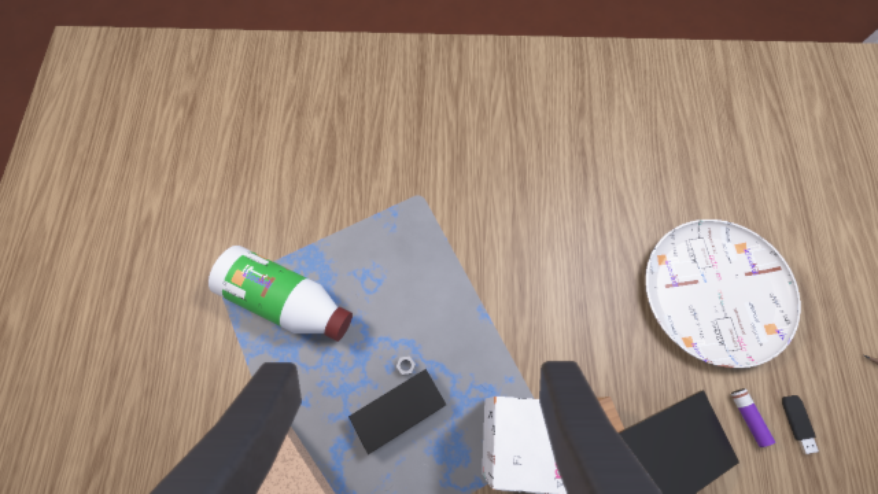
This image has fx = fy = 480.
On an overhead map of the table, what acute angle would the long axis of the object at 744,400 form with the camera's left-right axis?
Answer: Roughly 69 degrees
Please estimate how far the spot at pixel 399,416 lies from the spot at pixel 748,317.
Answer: Roughly 357 millimetres
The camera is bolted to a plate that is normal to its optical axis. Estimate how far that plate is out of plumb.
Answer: Roughly 71 degrees
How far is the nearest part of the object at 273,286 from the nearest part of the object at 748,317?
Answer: Roughly 290 millimetres
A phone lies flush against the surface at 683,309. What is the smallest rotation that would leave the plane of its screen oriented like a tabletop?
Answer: Roughly 0 degrees
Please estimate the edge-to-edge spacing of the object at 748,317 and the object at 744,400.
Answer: Roughly 20 millimetres
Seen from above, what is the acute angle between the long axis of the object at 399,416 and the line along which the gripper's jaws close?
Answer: Roughly 31 degrees
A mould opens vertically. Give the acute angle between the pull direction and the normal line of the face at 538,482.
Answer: Roughly 0 degrees
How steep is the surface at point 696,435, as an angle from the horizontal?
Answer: Roughly 28 degrees
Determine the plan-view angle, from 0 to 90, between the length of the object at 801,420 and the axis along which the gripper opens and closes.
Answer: Roughly 81 degrees
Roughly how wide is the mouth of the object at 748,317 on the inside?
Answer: Roughly 147 millimetres
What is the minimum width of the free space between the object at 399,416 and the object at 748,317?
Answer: Roughly 219 millimetres
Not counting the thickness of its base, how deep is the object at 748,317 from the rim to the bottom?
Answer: Roughly 12 millimetres
